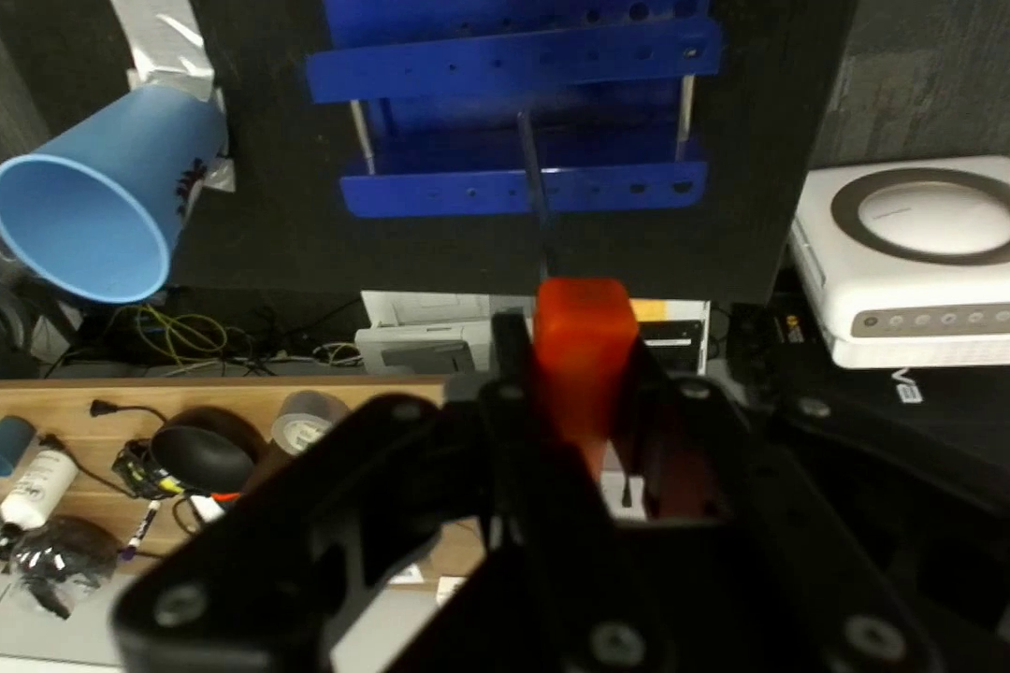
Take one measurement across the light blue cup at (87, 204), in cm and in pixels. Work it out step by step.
Physical span ~ 13.0 cm
Edges: (54, 283), (137, 89)
Span in pixels = sqrt((137 - 54)**2 + (283 - 89)**2) = 211 px
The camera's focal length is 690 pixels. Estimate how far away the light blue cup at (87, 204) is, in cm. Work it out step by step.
Depth = focal length * physical span / span in pixels = 690 * 13.0 / 211 = 42.5 cm
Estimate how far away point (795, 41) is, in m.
0.355
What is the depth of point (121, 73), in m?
0.450
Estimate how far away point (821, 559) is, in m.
0.079
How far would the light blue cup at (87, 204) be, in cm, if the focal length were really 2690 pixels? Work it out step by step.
Depth = focal length * physical span / span in pixels = 2690 * 13.0 / 211 = 165.7 cm
